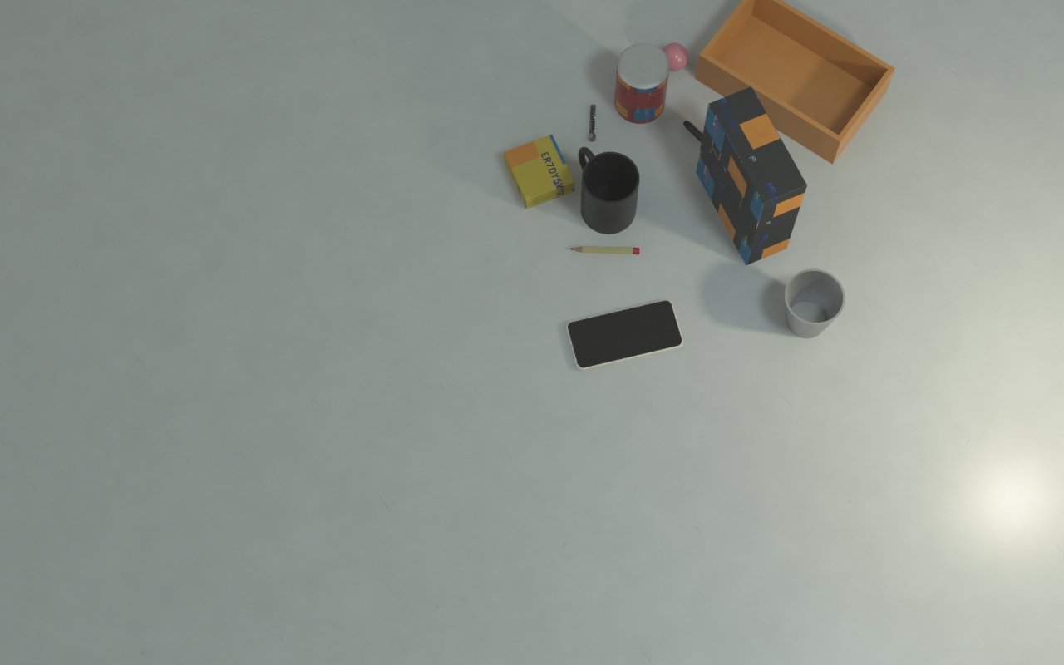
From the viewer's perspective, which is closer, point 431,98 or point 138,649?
point 138,649

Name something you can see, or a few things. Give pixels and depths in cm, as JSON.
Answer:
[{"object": "can", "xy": [641, 83], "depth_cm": 229.4}, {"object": "mug", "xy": [608, 190], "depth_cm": 235.2}]

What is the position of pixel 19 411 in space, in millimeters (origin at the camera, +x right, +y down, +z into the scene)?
(-700, 107, 2245)

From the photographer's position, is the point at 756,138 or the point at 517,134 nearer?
the point at 756,138

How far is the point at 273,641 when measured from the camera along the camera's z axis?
2.127m

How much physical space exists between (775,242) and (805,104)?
0.250m

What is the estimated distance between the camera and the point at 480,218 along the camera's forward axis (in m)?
2.343

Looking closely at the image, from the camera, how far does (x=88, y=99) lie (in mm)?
2420

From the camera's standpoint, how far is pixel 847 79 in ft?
7.924

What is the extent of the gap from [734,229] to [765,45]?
0.322 m

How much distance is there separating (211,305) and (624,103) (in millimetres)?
651

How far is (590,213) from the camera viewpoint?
2291 mm

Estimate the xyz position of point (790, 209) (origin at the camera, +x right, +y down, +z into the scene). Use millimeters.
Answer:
(344, -164, 2186)

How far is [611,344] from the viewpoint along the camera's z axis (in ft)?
7.423

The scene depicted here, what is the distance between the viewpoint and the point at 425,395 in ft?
7.373

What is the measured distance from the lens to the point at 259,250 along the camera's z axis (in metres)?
2.328

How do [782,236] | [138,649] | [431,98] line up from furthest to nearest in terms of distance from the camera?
[431,98] > [782,236] > [138,649]

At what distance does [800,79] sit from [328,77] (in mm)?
694
